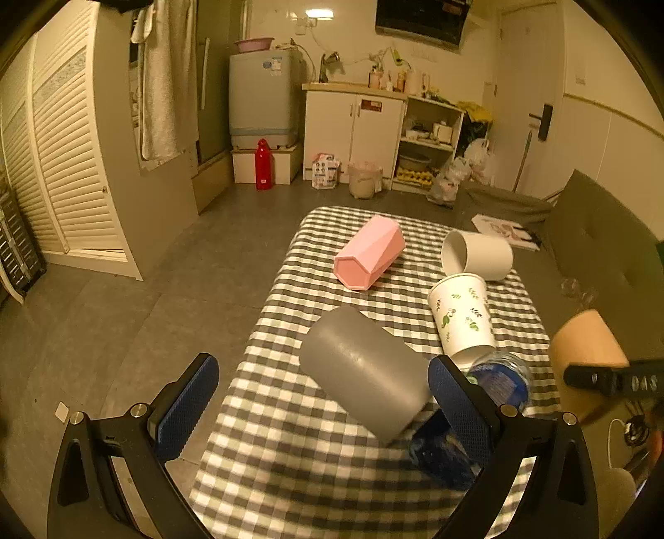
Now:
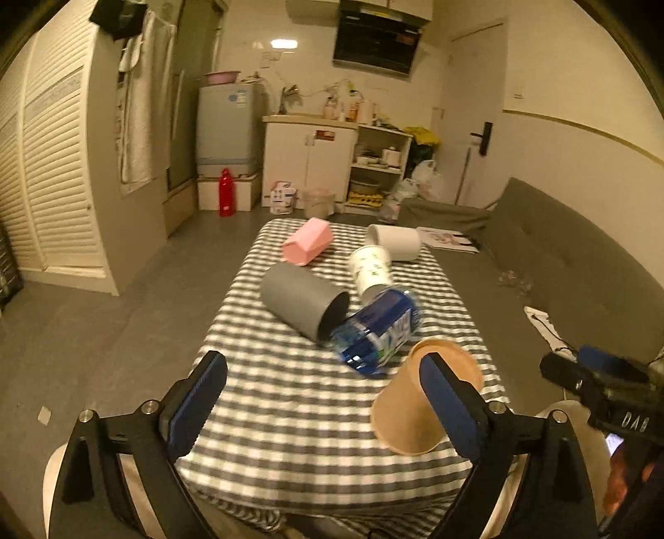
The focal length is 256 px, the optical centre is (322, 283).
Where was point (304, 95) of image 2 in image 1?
[346, 63]
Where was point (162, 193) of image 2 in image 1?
[192, 166]
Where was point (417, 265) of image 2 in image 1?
[502, 287]
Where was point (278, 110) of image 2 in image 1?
[318, 78]
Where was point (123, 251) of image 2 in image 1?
[146, 232]
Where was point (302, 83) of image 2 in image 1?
[343, 50]
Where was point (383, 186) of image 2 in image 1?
[433, 163]
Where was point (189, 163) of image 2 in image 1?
[221, 133]
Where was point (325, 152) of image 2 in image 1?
[372, 123]
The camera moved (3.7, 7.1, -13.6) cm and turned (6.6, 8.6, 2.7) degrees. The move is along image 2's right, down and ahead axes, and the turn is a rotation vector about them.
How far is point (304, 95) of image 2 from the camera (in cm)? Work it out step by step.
Match in image 1: (346, 63)
Lens distortion: too large to triangulate
Depth: about 185.3 cm
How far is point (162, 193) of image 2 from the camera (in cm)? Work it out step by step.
Match in image 1: (192, 166)
Lens distortion: too large to triangulate
Depth: about 130.7 cm
